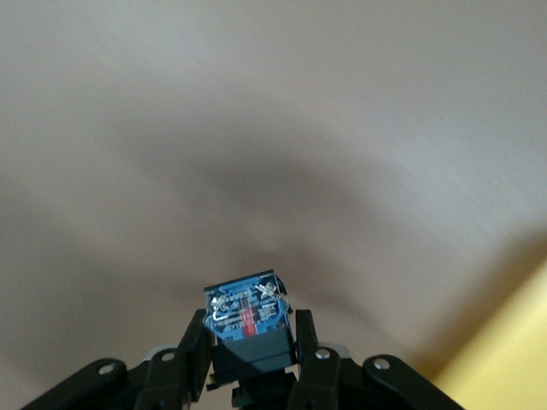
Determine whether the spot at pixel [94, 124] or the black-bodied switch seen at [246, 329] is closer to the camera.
black-bodied switch seen at [246, 329]
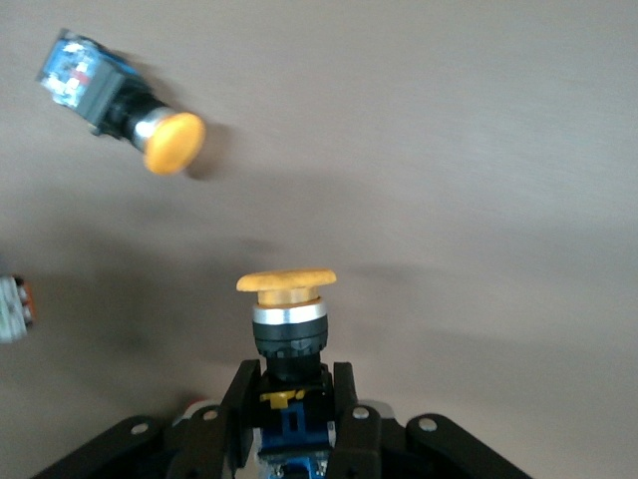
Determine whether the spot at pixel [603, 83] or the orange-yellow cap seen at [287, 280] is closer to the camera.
orange-yellow cap seen at [287, 280]
